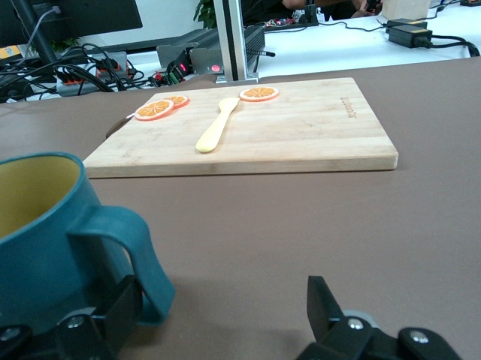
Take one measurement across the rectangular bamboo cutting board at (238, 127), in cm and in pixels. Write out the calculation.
Physical span ≈ 32.1 cm
Edges: (118, 131), (379, 123)
Span in pixels = √((379 − 118)² + (131 − 123)²) = 261 px
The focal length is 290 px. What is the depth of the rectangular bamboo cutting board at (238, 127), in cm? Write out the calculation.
Distance = focal length × physical span ÷ span in pixels = 290 × 32.1 ÷ 261 = 35.7 cm
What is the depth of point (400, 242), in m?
0.201
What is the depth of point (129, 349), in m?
0.162
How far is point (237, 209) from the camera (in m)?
0.251
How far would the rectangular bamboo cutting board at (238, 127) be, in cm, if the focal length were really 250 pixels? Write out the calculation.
Distance = focal length × physical span ÷ span in pixels = 250 × 32.1 ÷ 261 = 30.7 cm
